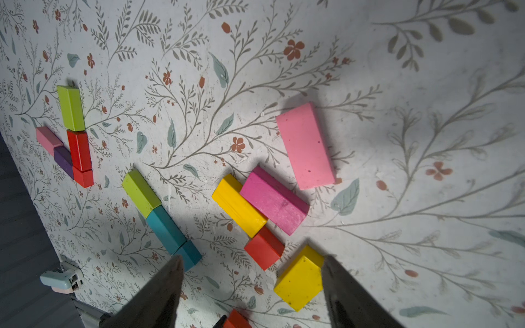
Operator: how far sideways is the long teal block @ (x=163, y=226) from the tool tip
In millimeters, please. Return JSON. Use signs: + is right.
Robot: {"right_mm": -125}
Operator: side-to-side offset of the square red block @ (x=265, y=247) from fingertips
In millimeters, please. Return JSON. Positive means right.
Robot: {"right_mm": 10}
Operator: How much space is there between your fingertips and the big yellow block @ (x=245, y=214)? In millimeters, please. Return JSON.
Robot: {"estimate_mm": 89}
